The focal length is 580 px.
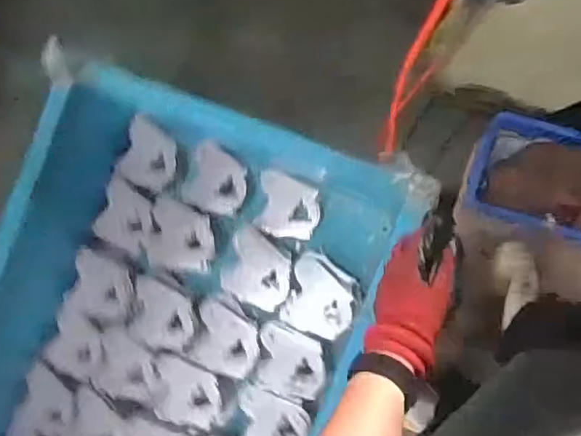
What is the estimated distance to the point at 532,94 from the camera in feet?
3.69

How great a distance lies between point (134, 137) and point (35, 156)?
258mm

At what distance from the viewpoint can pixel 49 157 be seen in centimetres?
113.0

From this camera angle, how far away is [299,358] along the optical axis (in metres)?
1.22

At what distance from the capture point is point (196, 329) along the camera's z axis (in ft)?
4.15

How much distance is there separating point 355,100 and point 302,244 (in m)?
0.54

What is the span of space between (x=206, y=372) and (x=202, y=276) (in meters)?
0.21

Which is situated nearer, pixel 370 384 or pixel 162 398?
pixel 370 384

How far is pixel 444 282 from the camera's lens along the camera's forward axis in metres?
0.54

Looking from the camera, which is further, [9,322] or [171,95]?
[171,95]

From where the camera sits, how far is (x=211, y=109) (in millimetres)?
1282

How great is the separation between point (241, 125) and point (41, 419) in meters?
0.80

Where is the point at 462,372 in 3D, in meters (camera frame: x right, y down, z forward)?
(0.355, 0.319, 1.189)

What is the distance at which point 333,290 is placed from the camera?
1209 millimetres

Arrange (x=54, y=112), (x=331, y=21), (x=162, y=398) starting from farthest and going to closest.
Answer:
(x=331, y=21), (x=162, y=398), (x=54, y=112)

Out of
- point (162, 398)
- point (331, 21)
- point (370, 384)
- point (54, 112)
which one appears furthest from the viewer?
point (331, 21)

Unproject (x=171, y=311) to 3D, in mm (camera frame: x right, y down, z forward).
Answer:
(-261, 205, 1270)

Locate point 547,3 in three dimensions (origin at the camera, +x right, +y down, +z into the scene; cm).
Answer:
(45.6, -37.9, 105.4)

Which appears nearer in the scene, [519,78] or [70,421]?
[519,78]

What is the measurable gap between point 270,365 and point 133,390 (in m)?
0.31

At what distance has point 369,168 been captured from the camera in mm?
1293

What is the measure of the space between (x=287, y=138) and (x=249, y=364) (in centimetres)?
49.6

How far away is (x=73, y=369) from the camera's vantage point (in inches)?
50.85
